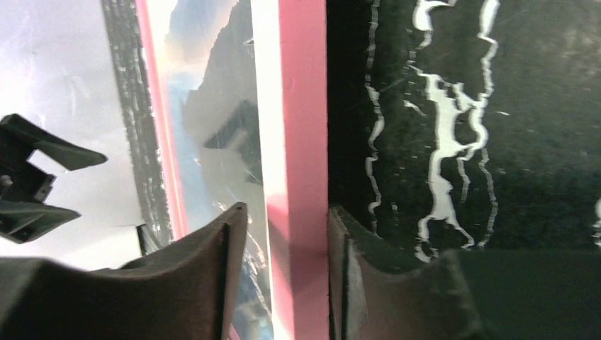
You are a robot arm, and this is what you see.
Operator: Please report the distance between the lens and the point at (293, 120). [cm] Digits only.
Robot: 11.8
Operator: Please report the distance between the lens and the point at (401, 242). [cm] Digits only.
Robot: 15.4
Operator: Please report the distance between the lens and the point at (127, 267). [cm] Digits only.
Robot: 7.1
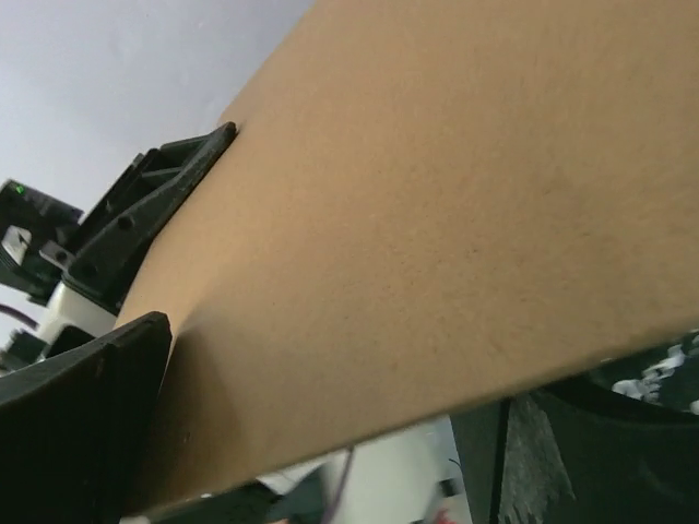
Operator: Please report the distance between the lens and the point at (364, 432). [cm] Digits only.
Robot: 7.3
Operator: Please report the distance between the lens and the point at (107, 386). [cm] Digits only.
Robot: 10.2
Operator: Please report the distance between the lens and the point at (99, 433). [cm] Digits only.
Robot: 9.8
